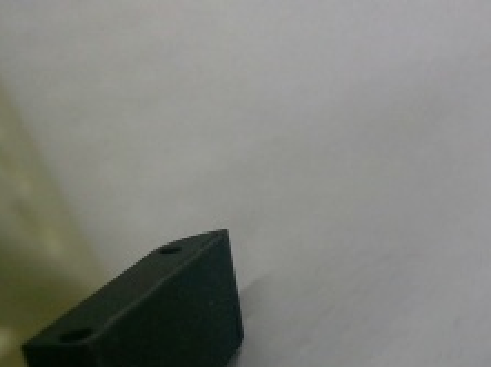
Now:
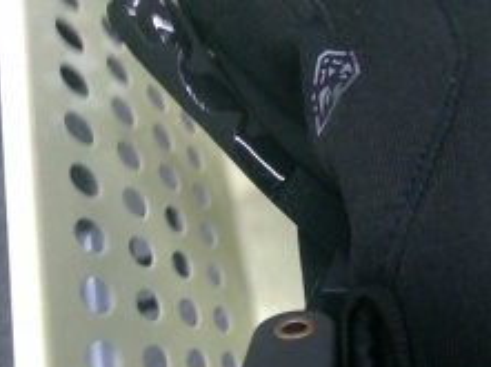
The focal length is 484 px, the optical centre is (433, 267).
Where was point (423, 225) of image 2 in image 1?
out of view
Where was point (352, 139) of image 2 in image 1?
out of view
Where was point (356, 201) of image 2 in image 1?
out of view
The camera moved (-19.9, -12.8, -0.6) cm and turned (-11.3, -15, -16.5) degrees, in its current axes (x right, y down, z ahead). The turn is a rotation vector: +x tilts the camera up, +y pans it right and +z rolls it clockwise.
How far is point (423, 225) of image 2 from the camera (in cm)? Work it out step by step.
Match in image 1: out of view, so can't triangulate
Depth ≈ 7.5 cm
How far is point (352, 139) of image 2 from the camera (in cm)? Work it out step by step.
Match in image 1: out of view, so can't triangulate
Depth ≈ 8.4 cm
